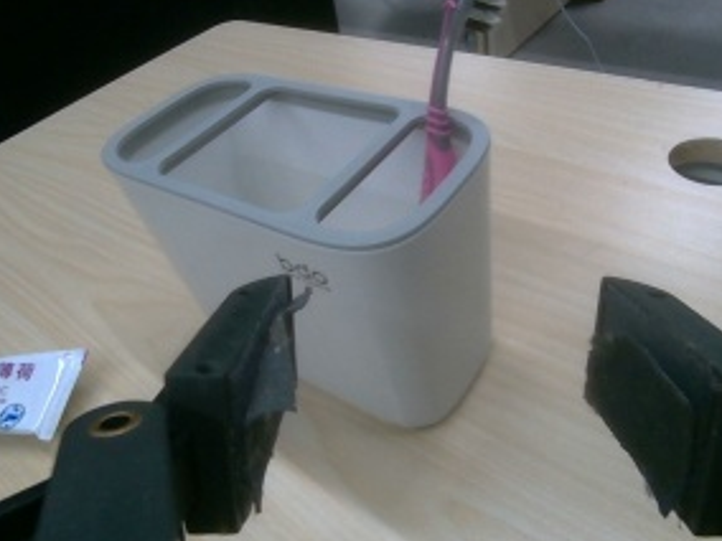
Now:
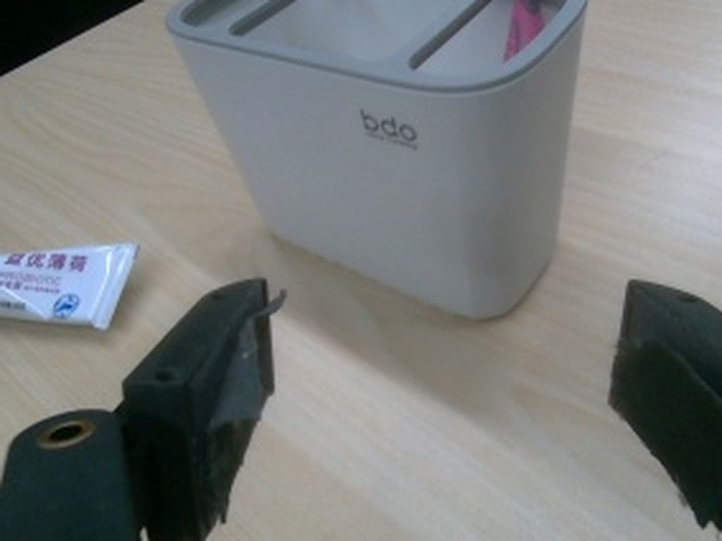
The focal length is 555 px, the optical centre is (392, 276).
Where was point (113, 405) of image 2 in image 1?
hidden
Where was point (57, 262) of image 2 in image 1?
[4, 371]
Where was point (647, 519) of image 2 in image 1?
out of view
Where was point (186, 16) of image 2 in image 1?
[121, 149]
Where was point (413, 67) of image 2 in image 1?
[320, 219]
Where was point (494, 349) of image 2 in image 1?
[428, 458]
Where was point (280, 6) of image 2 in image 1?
[213, 136]
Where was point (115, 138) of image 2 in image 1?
[76, 227]
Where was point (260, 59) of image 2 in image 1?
[185, 201]
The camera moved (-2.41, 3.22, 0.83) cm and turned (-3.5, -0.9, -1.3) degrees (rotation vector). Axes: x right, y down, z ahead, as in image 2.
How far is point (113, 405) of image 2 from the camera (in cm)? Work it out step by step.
Same point in image 1: hidden, so can't triangulate
Depth by eye ≈ 23.4 cm
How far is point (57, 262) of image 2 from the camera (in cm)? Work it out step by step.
Same point in image 1: (4, 371)
Lens distortion: small
Corrected for the turn = (4, 371) rotated by (3.5, 0.9, 1.3) degrees = (18, 327)
Disparity in y = 327 − 262 = 65 px
Pixels from centre = 327 − 276 = 51 px
Depth = (focal length × move down − pixels from centre × move ahead) / disparity = (555 × 3.22 − 51 × 0.83) / 65 = (1787.1 − 42.33) / 65 = 1744.77 / 65 = 26.8 cm
